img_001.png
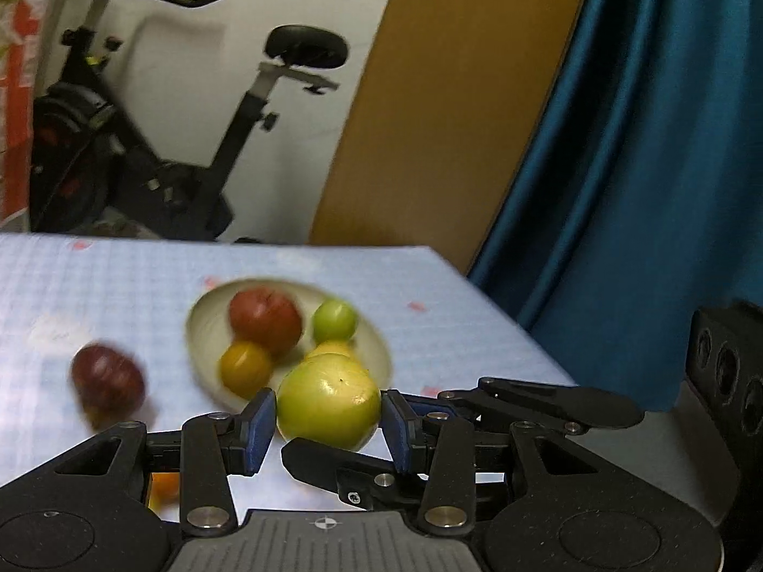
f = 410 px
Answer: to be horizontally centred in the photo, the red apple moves right.
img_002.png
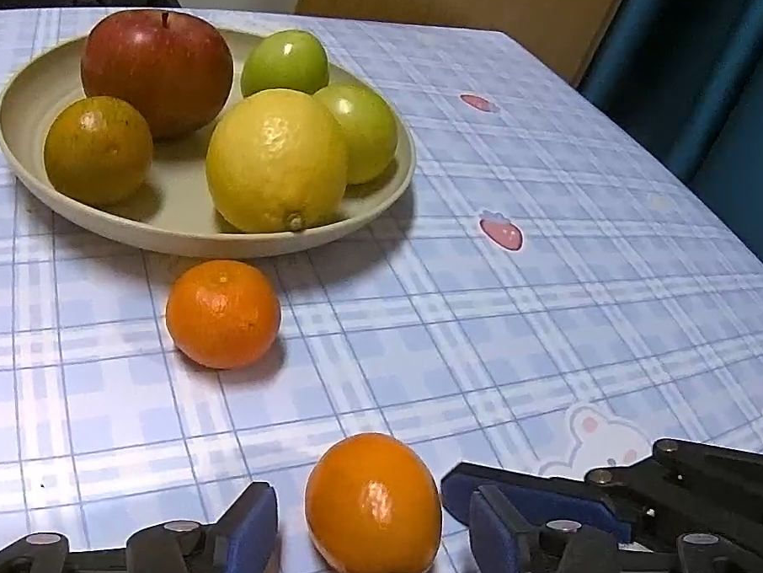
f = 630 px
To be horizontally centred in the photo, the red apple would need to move right.
